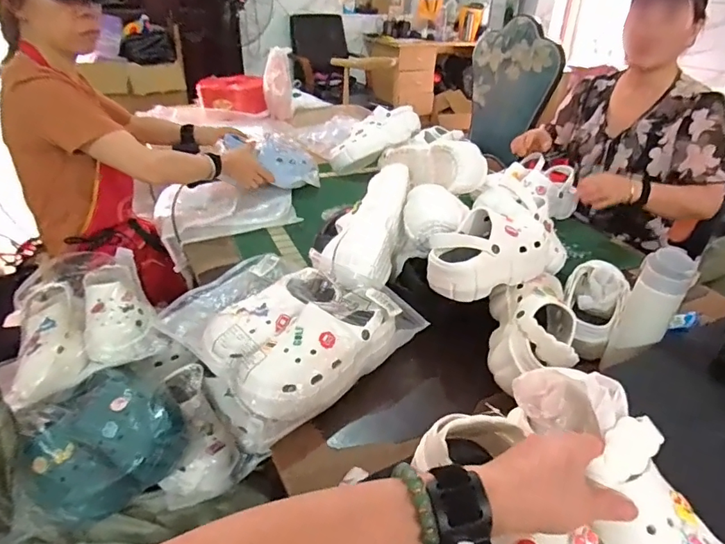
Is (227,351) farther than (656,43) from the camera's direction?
No

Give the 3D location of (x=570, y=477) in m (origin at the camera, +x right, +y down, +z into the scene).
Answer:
(0.142, 0.140, 0.323)

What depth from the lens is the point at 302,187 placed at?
131.7 centimetres

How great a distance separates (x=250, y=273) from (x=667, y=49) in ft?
3.607

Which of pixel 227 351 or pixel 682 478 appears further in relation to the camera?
pixel 227 351

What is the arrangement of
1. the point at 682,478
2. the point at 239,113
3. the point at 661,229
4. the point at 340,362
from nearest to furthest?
1. the point at 682,478
2. the point at 340,362
3. the point at 661,229
4. the point at 239,113

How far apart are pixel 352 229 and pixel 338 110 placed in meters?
1.471

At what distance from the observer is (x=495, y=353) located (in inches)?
28.25

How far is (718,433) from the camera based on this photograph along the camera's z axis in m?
0.556

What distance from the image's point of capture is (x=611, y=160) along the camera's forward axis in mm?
1291

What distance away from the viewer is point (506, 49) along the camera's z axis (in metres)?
1.971

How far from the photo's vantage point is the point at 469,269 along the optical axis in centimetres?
73.6

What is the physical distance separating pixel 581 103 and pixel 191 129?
1109 mm

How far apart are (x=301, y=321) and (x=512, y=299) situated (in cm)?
34.2

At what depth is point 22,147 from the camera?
983 millimetres

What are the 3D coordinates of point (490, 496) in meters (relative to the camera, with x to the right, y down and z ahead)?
(0.081, 0.141, 0.299)

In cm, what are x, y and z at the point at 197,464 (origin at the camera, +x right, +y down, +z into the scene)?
(-27.1, 31.7, 80.6)

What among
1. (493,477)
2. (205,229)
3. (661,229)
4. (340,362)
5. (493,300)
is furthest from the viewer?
(661,229)

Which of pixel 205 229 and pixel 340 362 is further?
pixel 205 229

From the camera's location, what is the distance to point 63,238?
1109 mm

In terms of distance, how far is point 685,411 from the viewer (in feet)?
1.917

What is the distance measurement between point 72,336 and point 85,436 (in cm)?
22.2

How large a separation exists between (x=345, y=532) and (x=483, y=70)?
7.050 feet
